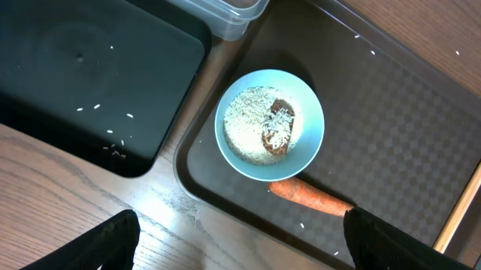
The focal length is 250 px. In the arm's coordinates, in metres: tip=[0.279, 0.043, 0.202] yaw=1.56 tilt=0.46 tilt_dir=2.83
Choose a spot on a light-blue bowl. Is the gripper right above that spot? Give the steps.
Light-blue bowl: pixel (273, 78)
Going straight down, the gripper lands at: (216, 159)
Offset right in the image ~ 0.061 m
Offset up in the image ~ 0.096 m
Image right, in the arm's axes = (cos(yaw), sin(yaw)) = (cos(1.56), sin(1.56)) = (0.011, 1.000)
Image up, in the arm's axes = (-sin(yaw), cos(yaw)) = (-1.000, 0.011)
Move = offset right * image right + offset up * image up = 0.061 * (0.011, 1.000) + 0.096 * (-1.000, 0.011) = (-0.095, 0.062) m
New position = tip + move = (0.279, 0.043) + (-0.095, 0.062) = (0.184, 0.105) m
Length of the move = sqrt((-0.095)**2 + 0.062**2) = 0.113 m
Lined up (within 0.02 m)? 0.113 >= 0.02, so no
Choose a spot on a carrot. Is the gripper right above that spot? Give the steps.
Carrot: pixel (293, 190)
Going straight down, the gripper lands at: (216, 159)
Offset right in the image ~ 0.088 m
Offset up in the image ~ -0.033 m
Image right, in the arm's axes = (cos(yaw), sin(yaw)) = (cos(1.56), sin(1.56)) = (0.011, 1.000)
Image up, in the arm's axes = (-sin(yaw), cos(yaw)) = (-1.000, 0.011)
Move = offset right * image right + offset up * image up = 0.088 * (0.011, 1.000) + (-0.033) * (-1.000, 0.011) = (0.034, 0.088) m
New position = tip + move = (0.279, 0.043) + (0.034, 0.088) = (0.313, 0.131) m
Length of the move = sqrt(0.034**2 + 0.088**2) = 0.094 m
Lined up (within 0.02 m)? 0.094 >= 0.02, so no
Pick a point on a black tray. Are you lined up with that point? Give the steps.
Black tray: pixel (396, 160)
Going straight down, the gripper lands at: (216, 159)
Offset right in the image ~ 0.245 m
Offset up in the image ~ -0.002 m
Image right, in the arm's axes = (cos(yaw), sin(yaw)) = (cos(1.56), sin(1.56)) = (0.011, 1.000)
Image up, in the arm's axes = (-sin(yaw), cos(yaw)) = (-1.000, 0.011)
Move = offset right * image right + offset up * image up = 0.245 * (0.011, 1.000) + (-0.002) * (-1.000, 0.011) = (0.005, 0.245) m
New position = tip + move = (0.279, 0.043) + (0.005, 0.245) = (0.284, 0.288) m
Length of the move = sqrt(0.005**2 + 0.245**2) = 0.245 m
Lined up (within 0.02 m)? 0.245 >= 0.02, so no
